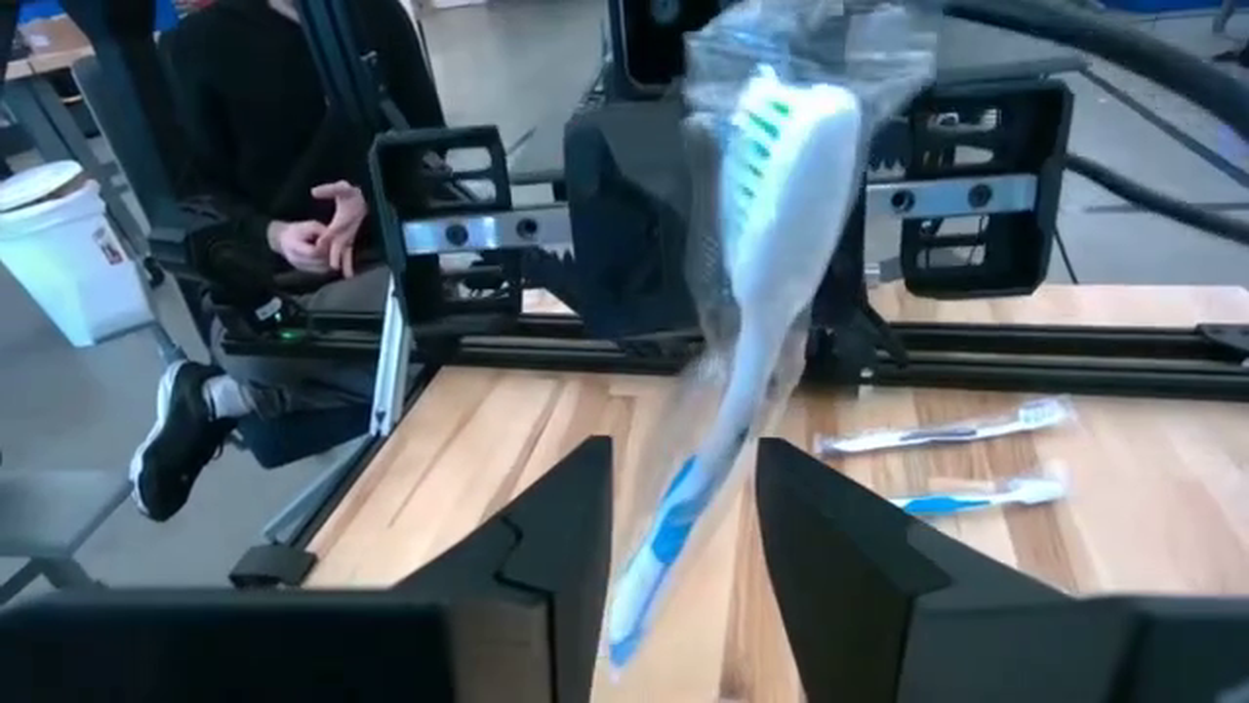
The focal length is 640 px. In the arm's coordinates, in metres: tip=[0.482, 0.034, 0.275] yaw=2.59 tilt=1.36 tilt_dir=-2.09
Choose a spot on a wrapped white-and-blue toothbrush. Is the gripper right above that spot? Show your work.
Wrapped white-and-blue toothbrush: at (752, 293)
Spot straight below the gripper: below the picture
Gap right in the picture ≈ 0.010 m
Gap up in the picture ≈ -0.005 m (measured in the arm's xy plane; from this camera angle, the point appears above the landing spot)
Picture right, in the arm's axes = (cos(yaw), sin(yaw)) = (cos(2.59), sin(2.59)) = (-0.852, 0.524)
Picture up, in the arm's axes = (-sin(yaw), cos(yaw)) = (-0.524, -0.852)
Move = gap right × picture right + gap up × picture up = 0.010 × (-0.852, 0.524) + (-0.005) × (-0.524, -0.852) = (-0.006, 0.010) m
Target = tip + move = (0.482, 0.034) + (-0.006, 0.010) = (0.476, 0.044) m
Distance to move = √((-0.006)² + 0.010²) = 0.012 m
Lined up (within 0.02 m)? 0.012 < 0.02, so yes
